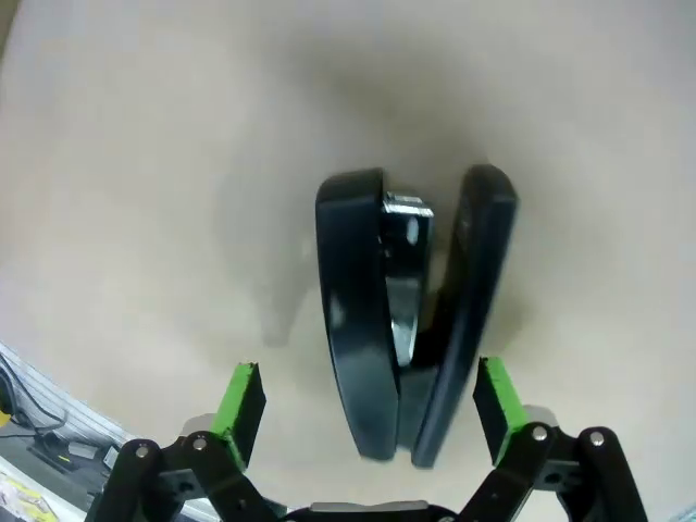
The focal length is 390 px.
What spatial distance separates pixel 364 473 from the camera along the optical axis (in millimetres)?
201

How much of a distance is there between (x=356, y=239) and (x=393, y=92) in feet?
0.155

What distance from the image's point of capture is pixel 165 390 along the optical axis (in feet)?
0.594

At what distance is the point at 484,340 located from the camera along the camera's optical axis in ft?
0.491

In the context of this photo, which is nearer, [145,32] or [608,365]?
[145,32]

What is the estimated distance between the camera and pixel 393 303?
121mm

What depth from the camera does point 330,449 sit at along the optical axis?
191 mm

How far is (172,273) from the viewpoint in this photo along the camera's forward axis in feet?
0.478

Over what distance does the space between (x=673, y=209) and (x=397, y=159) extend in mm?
114

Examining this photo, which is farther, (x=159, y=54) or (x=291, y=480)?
(x=291, y=480)

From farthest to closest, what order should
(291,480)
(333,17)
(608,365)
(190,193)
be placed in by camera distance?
(291,480) > (608,365) > (190,193) > (333,17)

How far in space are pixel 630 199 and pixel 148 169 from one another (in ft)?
0.581

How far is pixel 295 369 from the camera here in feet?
0.538

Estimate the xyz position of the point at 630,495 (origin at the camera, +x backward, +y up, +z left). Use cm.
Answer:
(-7.1, -6.0, -7.4)

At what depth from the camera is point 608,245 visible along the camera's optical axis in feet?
0.411

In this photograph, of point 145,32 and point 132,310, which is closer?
point 145,32

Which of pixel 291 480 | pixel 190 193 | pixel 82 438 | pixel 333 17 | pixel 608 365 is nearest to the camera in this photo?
pixel 333 17

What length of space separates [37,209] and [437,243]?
0.173m

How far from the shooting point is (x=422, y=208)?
10.9 centimetres

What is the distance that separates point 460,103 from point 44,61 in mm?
158

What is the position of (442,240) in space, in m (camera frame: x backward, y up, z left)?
(-0.131, 0.009, -0.032)

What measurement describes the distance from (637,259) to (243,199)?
0.505 ft

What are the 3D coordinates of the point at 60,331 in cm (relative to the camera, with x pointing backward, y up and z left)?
(-17.1, -3.4, 15.7)
